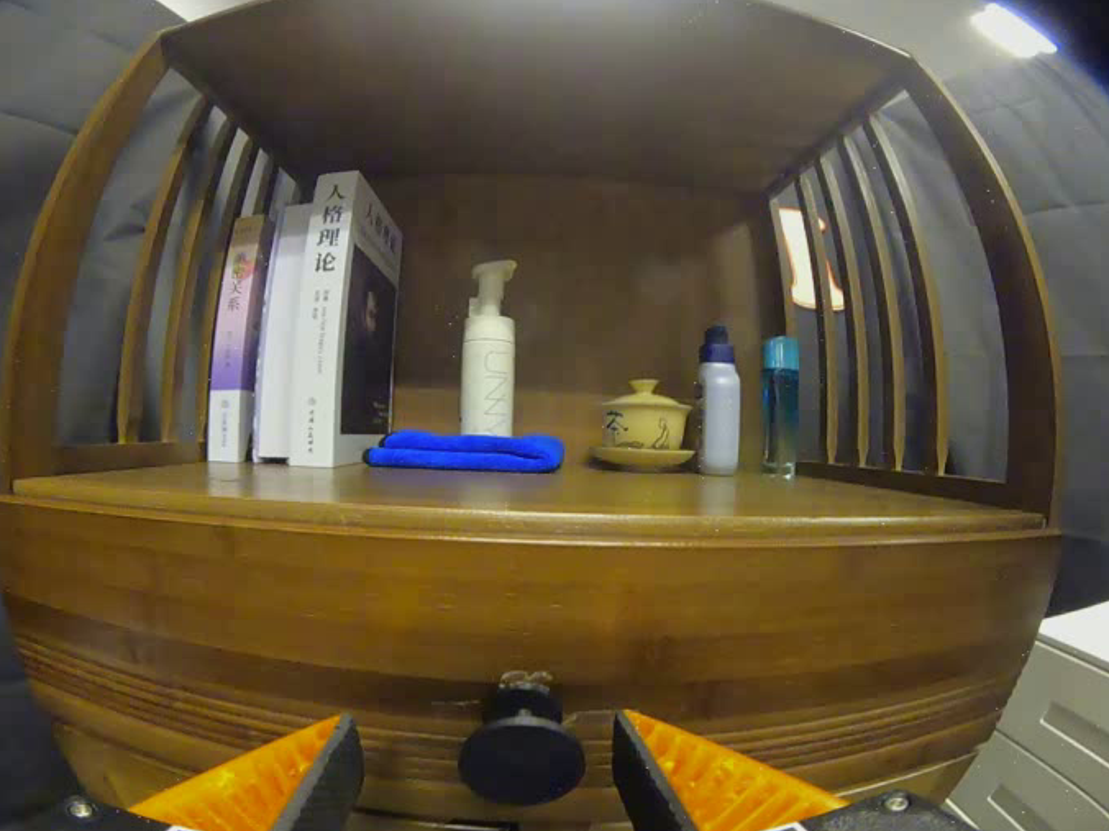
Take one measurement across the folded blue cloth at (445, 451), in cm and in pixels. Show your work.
True size ≈ 14.1 cm
Edge pixels: (371, 449), (563, 456)
Size in pixels = √((563 - 371)² + (456 - 449)²) = 192 px
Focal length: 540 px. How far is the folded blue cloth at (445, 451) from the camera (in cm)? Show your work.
Depth = focal length · true size / size in pixels = 540 · 14.1 / 192 = 39.7 cm
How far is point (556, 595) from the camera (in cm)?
17.5
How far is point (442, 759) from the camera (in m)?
0.18
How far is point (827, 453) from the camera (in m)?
0.41
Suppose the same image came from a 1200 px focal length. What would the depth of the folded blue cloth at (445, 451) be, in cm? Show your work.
Depth = focal length · true size / size in pixels = 1200 · 14.1 / 192 = 88.1 cm
